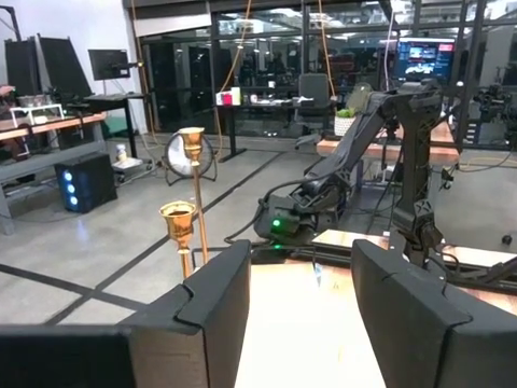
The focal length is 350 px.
<question>how far left-right is the gold candlestick @ (177, 211) relative to the hand</question>
<answer>Close to 0.097 metres to the left.</answer>
<question>What depth does the camera see the gold candlestick @ (177, 211) at?</question>
<answer>That's 0.318 metres.</answer>
